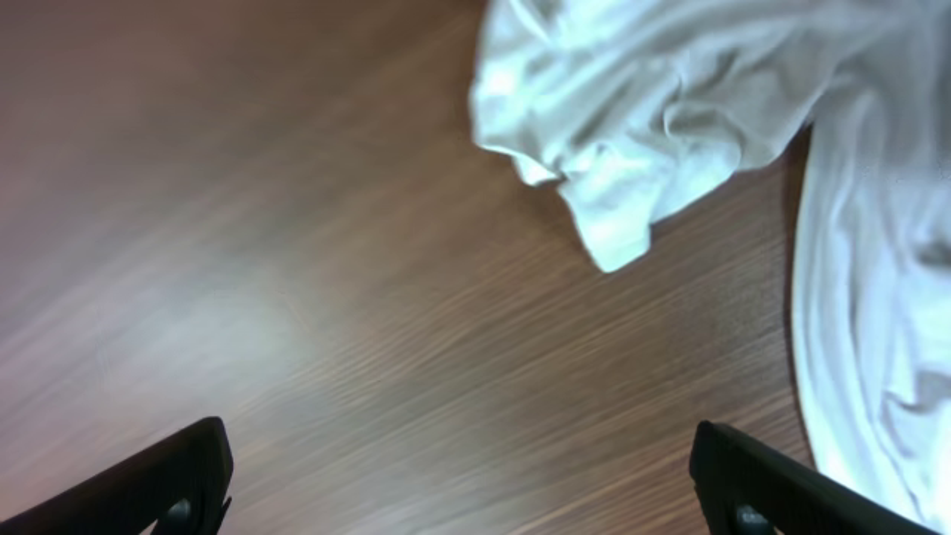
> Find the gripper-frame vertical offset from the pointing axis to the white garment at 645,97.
Up 5.2 cm.
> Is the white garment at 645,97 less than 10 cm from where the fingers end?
No.
